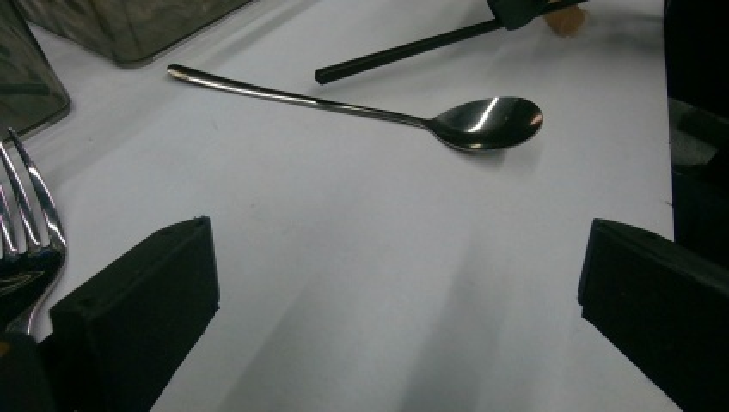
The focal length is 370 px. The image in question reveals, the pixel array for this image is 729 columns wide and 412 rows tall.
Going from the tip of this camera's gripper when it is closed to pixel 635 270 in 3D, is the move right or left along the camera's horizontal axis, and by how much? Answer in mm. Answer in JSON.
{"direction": "right", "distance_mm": 40}

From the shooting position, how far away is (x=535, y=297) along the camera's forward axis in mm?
141

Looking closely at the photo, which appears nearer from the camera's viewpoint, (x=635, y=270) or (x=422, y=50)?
(x=635, y=270)

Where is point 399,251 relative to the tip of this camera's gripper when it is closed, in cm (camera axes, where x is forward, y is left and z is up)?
(3.1, -0.4, -1.0)

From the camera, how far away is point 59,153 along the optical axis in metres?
0.151

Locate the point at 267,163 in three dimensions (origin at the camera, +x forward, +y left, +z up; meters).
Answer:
(0.162, 0.042, 0.018)

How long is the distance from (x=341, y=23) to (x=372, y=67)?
66 millimetres

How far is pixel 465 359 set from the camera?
12.3 centimetres

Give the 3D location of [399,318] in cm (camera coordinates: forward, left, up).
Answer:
(12.9, -1.2, -3.9)

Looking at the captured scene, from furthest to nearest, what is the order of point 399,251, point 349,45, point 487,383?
1. point 349,45
2. point 399,251
3. point 487,383

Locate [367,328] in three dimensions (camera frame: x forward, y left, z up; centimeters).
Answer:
(12.5, -0.1, -4.1)

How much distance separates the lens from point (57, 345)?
2.02 inches

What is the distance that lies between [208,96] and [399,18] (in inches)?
5.76

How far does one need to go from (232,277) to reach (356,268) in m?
0.044

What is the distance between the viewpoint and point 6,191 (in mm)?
138

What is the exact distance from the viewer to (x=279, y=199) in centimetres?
15.2

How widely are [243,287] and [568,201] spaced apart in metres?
0.147

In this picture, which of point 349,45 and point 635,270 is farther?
point 349,45

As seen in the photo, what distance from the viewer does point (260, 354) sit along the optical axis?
11.6 cm

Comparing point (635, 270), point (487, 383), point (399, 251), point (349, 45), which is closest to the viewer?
point (635, 270)

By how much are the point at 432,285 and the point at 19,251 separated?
0.142 meters

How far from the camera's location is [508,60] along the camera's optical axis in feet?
0.792

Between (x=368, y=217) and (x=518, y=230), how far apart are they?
0.212 ft

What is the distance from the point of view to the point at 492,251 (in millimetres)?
151

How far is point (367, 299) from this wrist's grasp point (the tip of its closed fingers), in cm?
3.2

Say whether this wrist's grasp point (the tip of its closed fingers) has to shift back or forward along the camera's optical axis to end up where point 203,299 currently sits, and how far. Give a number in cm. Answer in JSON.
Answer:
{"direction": "back", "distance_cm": 3.4}

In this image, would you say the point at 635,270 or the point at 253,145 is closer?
the point at 635,270
